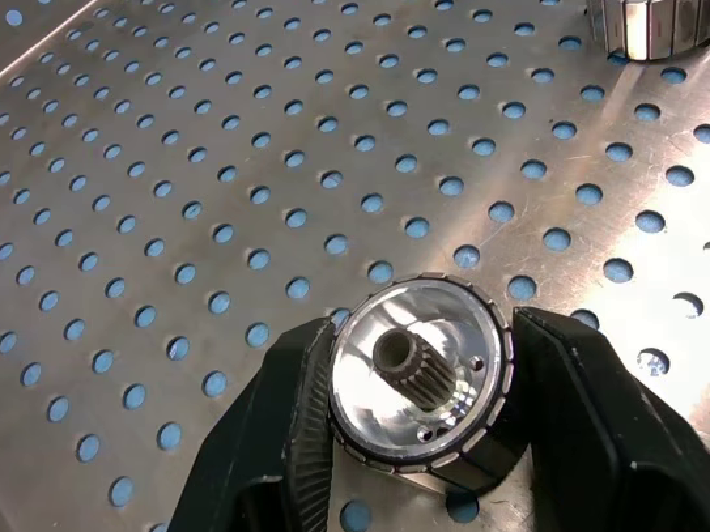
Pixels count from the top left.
Prompt: Find a metal roller and give the pixel.
Response: (412, 373)

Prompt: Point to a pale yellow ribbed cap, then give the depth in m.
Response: I don't see any pale yellow ribbed cap in this image.

Prompt: Straight-line distance, the spot at pixel (107, 229) to the spot at pixel (497, 273)? Round it. Tell me briefly.
Response: It's about 0.13 meters.

Prompt: What's the z-distance of the spot at pixel (684, 371) from the camera? Round it. Tell me briefly.
Response: It's roughly 0.10 meters from the lens.

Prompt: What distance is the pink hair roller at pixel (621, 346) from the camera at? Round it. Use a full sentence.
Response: I can't tell, because I don't see any pink hair roller.

